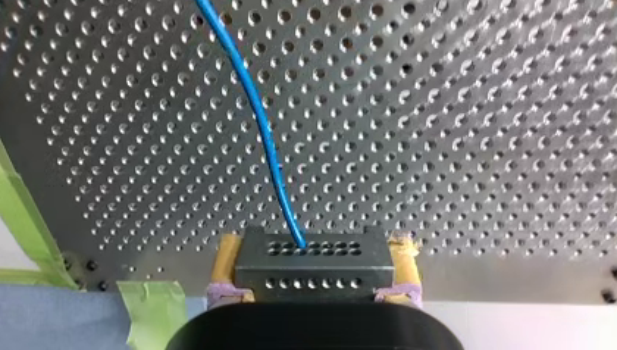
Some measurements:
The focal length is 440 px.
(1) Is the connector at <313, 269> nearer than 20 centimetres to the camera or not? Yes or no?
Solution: Yes.
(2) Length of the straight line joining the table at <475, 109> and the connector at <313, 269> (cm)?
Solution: 24.8 centimetres.
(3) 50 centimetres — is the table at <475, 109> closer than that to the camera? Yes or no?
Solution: Yes.
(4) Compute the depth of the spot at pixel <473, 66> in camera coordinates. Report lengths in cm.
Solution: 30.0 centimetres.
